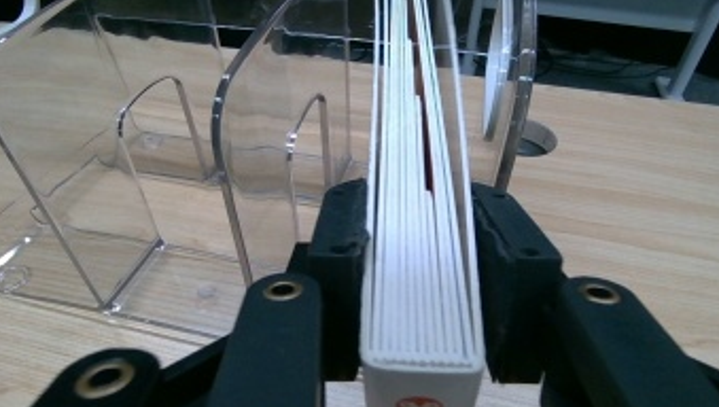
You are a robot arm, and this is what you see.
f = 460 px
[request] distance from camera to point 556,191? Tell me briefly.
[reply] About 283 mm.
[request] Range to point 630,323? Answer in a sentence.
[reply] That's 63 mm.
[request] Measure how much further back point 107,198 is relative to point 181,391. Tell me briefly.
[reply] by 141 mm
